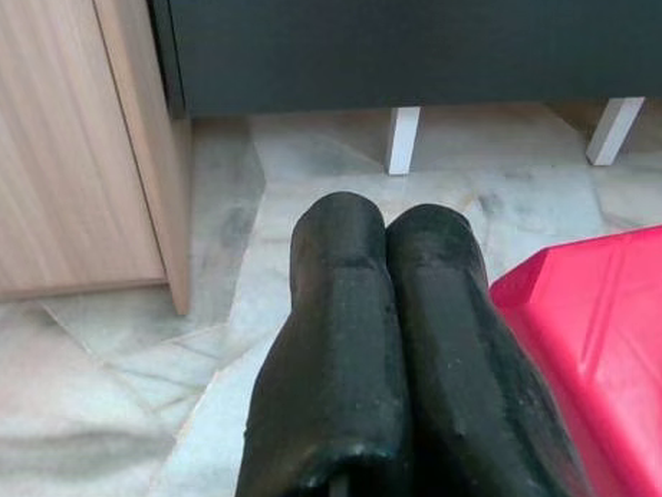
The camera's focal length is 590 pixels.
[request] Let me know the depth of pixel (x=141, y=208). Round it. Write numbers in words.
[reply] sixty-six centimetres
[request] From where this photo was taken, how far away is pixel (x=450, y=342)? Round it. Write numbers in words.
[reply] seven centimetres
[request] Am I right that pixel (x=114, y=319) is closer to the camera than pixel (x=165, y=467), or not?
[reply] no
